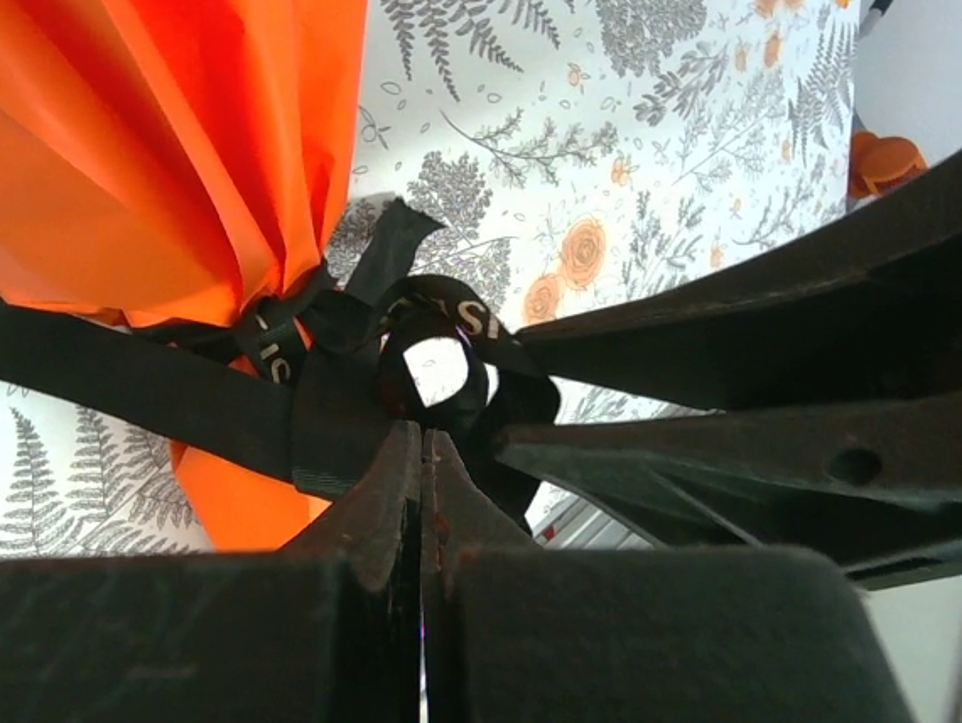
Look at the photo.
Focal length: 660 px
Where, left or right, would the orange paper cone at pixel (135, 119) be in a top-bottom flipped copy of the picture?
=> left
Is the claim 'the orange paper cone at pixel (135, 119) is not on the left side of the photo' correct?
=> no
